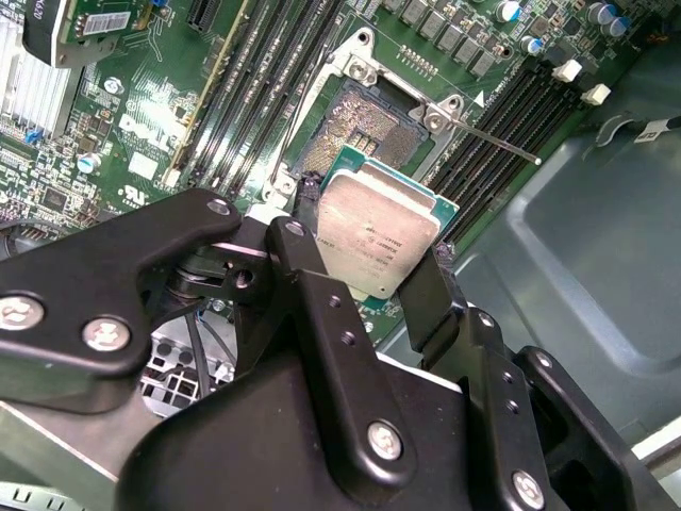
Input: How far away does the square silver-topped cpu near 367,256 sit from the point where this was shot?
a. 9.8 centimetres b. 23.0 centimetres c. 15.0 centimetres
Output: c
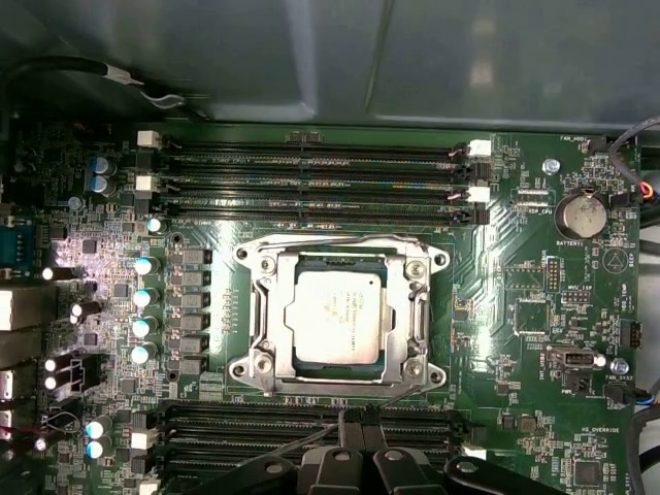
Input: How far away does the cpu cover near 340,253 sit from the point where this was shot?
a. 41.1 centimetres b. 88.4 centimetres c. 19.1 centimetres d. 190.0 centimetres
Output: c
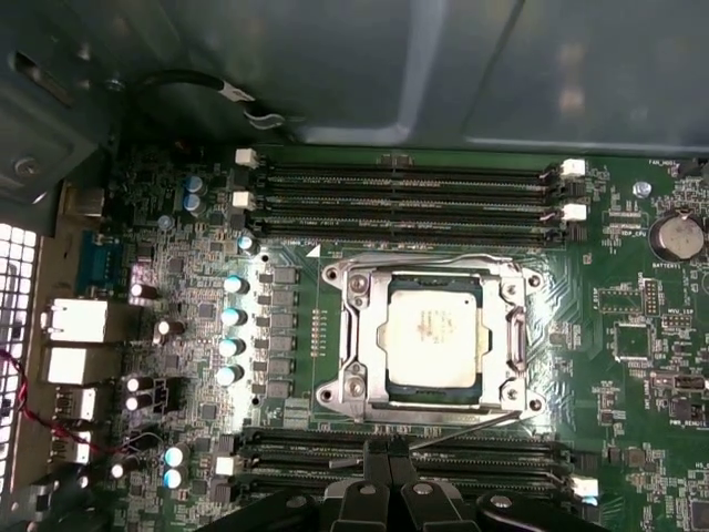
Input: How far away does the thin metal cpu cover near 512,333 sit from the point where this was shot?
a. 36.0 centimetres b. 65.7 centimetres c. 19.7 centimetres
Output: c
